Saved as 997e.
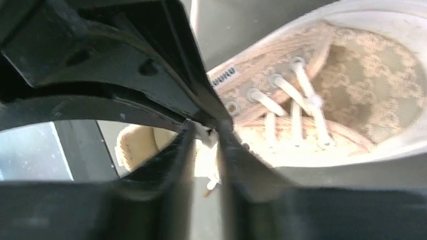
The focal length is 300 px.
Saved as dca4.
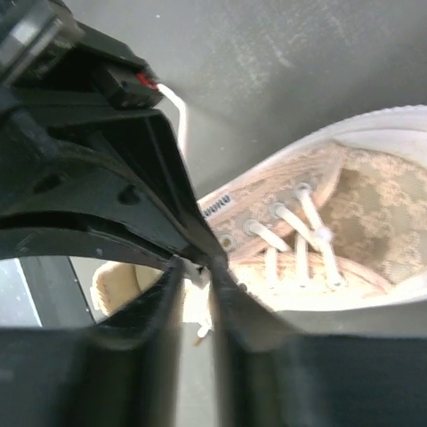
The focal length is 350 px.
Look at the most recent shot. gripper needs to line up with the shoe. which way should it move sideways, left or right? right
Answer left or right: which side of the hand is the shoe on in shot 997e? right
